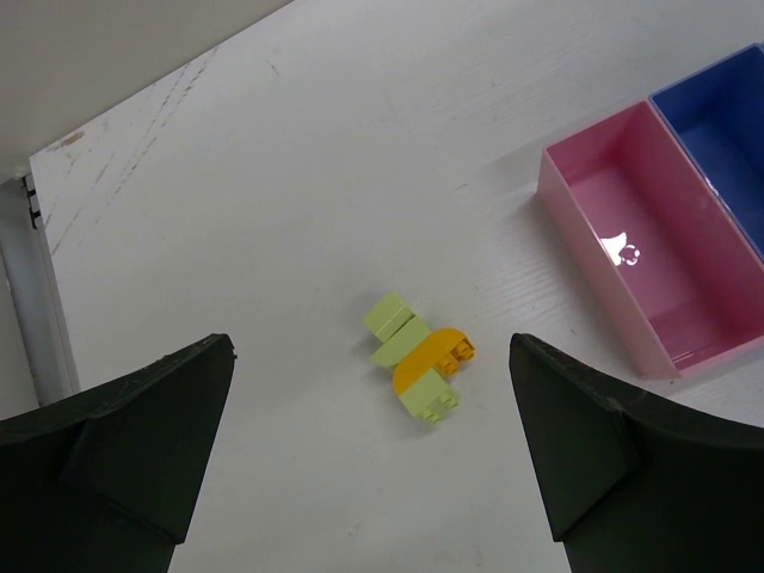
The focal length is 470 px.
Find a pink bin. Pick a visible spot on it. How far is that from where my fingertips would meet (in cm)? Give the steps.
Where the fingertips would meet: at (367, 344), depth ~ 14.9 cm
Pink bin: at (666, 262), depth ~ 34.2 cm
Ahead = object depth - fingertip depth = 34.2 - 14.9 = 19.3 cm
Right of the fingertips ~ 21.3 cm
Down from the fingertips ~ -3.9 cm
Total distance = sqrt(ahead**2 + right**2 + down**2) = sqrt(19.3**2 + 21.3**2 + (-3.9)**2) = 29.0 cm
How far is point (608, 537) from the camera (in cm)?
8.5
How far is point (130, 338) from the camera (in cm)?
43.6
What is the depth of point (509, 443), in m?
0.342
